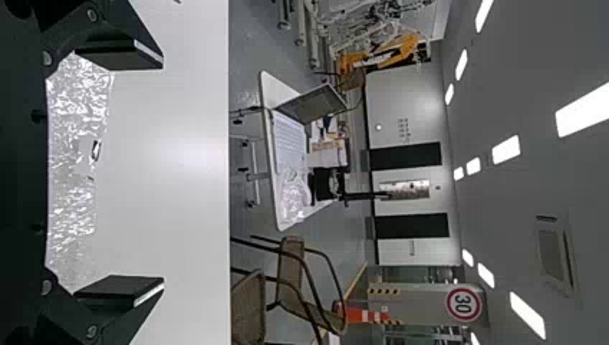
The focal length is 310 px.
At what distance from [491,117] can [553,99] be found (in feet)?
7.32

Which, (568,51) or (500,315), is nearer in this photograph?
(568,51)

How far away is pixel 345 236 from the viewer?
6.59 metres

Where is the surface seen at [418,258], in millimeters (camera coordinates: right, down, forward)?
(3360, 2676, 9569)

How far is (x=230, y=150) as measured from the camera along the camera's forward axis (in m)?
2.25

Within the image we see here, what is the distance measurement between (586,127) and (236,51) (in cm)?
303.6

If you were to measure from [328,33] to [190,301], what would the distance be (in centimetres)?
516.1

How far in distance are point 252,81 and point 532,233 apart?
400.0cm

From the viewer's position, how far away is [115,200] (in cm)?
39.4

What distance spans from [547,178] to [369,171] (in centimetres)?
650.2

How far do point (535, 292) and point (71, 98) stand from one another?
5.24 metres

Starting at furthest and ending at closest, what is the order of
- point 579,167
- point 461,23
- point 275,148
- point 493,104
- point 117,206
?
point 461,23 → point 493,104 → point 579,167 → point 275,148 → point 117,206

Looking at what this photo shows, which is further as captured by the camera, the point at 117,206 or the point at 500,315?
the point at 500,315

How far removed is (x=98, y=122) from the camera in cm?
35.9

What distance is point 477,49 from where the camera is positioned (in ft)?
19.25

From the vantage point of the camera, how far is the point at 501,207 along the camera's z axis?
5229mm

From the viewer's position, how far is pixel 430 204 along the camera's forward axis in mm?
9503

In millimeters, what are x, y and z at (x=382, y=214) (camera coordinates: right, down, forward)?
(2337, 1397, 9950)

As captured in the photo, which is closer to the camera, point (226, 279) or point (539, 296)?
point (226, 279)

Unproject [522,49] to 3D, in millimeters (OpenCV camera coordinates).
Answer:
(2696, -1542, 3920)

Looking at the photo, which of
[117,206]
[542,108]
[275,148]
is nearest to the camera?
[117,206]

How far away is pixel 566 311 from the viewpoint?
3318 millimetres

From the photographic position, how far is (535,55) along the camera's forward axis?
3.58 metres
